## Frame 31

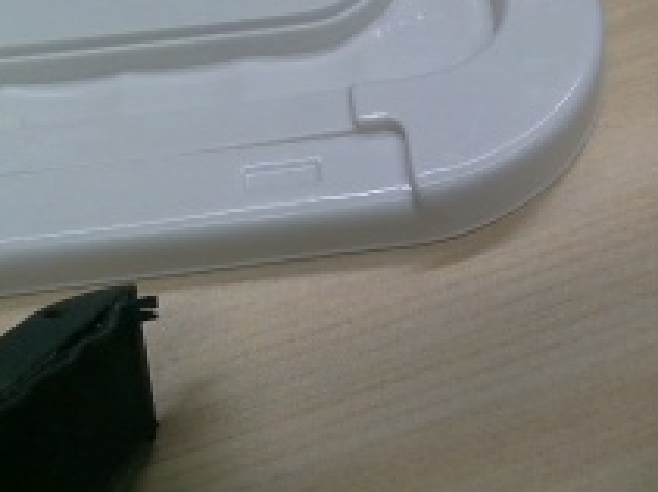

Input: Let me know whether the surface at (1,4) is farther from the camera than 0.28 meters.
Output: no
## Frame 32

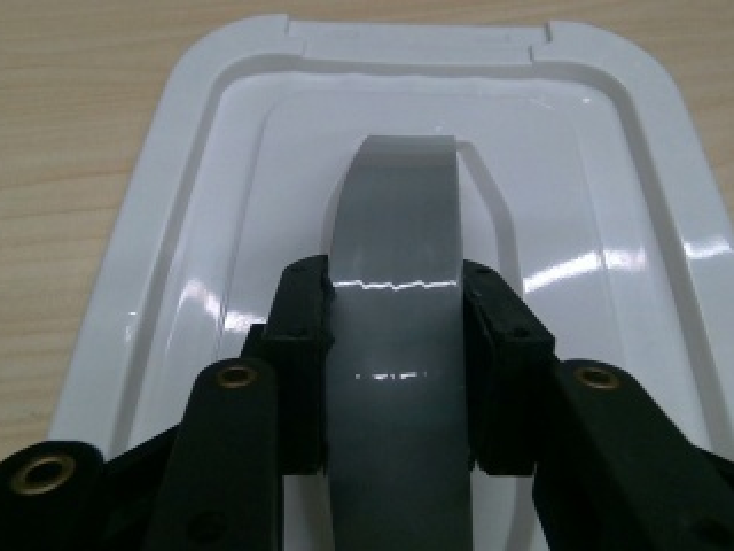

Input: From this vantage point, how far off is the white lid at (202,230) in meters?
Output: approx. 0.147 meters
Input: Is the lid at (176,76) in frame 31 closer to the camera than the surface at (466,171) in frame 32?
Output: yes
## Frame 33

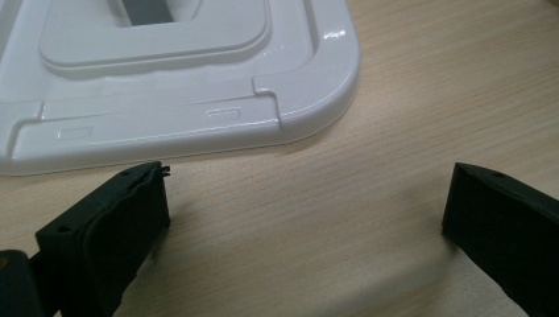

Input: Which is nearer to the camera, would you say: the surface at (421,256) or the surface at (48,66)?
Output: the surface at (421,256)
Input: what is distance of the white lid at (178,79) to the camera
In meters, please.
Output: approx. 0.119 meters
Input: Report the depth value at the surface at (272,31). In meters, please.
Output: approx. 0.129 meters
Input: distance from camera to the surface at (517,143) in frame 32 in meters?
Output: approx. 0.166 meters
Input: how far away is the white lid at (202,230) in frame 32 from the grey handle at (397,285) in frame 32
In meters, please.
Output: approx. 0.080 meters
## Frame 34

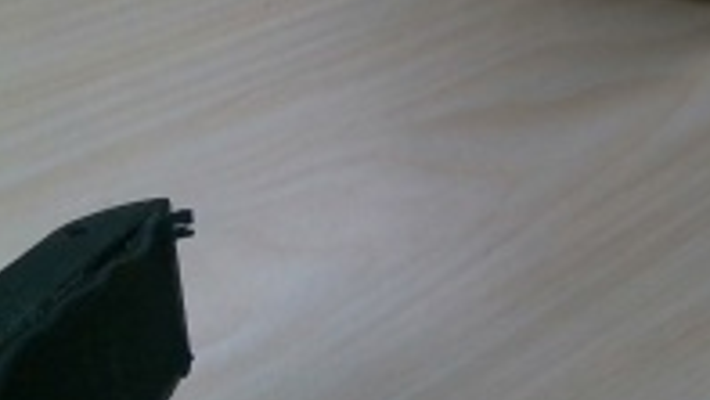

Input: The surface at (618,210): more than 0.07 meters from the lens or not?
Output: yes
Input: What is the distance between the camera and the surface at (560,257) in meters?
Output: approx. 0.175 meters
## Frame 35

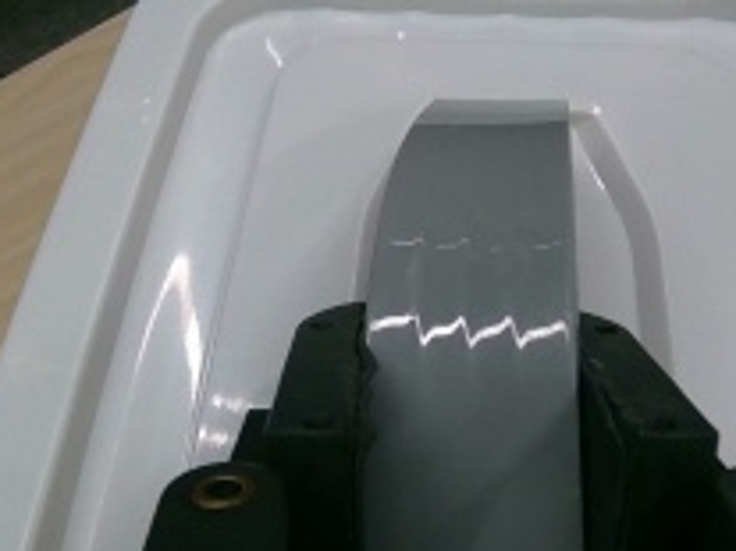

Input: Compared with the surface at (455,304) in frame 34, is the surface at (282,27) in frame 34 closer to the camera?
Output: no
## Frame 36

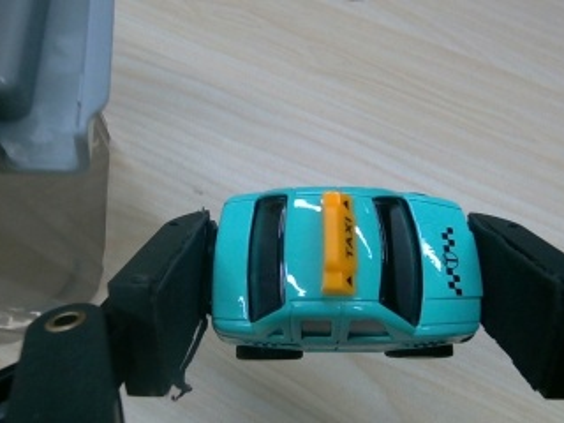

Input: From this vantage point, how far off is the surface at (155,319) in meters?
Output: approx. 0.066 meters
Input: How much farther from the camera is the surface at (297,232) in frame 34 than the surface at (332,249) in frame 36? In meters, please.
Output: 0.106 meters
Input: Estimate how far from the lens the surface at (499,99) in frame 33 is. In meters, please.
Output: approx. 0.120 meters
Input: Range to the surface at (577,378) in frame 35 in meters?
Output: approx. 0.090 meters
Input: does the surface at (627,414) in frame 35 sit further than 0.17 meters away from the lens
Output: no
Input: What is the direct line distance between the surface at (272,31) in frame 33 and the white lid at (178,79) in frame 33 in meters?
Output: approx. 0.047 meters
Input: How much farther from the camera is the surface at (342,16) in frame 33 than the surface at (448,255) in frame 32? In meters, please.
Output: 0.031 meters
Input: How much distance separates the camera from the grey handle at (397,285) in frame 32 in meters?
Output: approx. 0.091 meters
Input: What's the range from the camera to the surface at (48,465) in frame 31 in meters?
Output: approx. 0.070 meters
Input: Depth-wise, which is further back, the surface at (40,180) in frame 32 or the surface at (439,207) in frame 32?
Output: the surface at (40,180) in frame 32
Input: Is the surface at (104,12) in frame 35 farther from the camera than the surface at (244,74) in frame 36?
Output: yes
